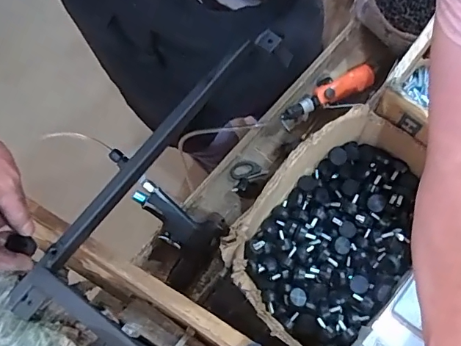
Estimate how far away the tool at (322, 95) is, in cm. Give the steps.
Opposite edges: (281, 117), (375, 71)
Real size across the line of sight ≈ 19.2 cm
Size in the image = √((375 - 281)² + (117 - 71)²) = 105 px
Focal length ≈ 440 px
Distance from the camera = focal length × real size / size in the image = 440 × 19.2 / 105 = 80.5 cm
